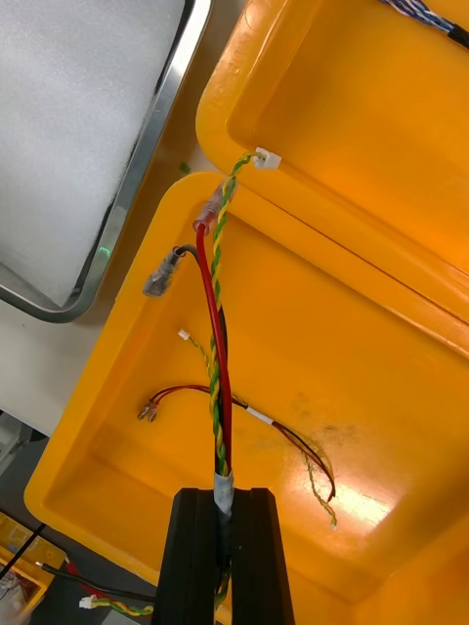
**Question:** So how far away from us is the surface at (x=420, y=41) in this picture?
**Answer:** About 21.1 cm

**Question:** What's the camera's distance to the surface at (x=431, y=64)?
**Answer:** About 21.4 cm

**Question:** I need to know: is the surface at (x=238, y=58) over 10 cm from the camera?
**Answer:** Yes

